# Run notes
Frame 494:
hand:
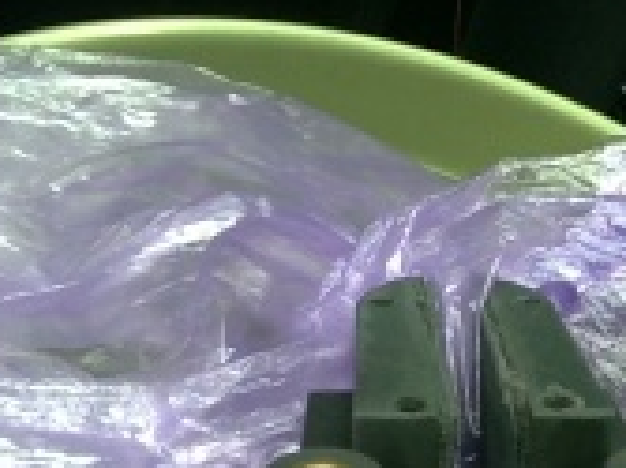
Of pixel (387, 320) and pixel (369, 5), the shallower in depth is pixel (387, 320).
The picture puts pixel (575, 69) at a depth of 151 cm.
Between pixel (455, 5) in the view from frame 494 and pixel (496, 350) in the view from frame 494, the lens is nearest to pixel (496, 350) in the view from frame 494.
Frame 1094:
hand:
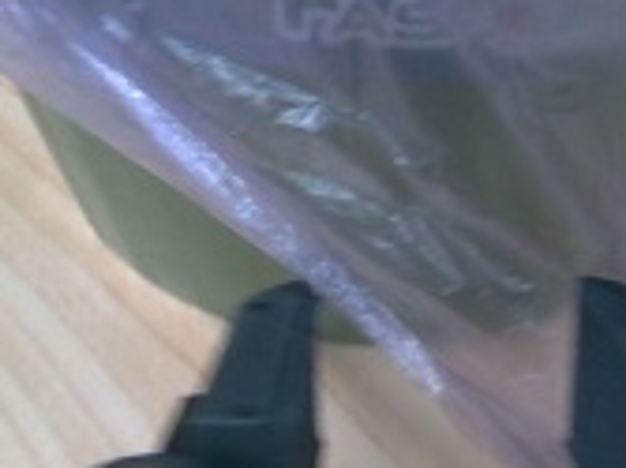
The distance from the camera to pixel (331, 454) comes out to 14 cm.
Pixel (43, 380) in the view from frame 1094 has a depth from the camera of 16 cm.
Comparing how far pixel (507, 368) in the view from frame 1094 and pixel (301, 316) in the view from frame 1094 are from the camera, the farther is pixel (507, 368) in the view from frame 1094.
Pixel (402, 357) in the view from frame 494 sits 9 cm from the camera.
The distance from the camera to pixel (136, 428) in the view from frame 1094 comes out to 15 cm.
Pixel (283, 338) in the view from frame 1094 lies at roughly 9 cm from the camera.
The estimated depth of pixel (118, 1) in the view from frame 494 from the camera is 141 cm.
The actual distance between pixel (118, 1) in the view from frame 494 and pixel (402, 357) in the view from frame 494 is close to 142 cm.
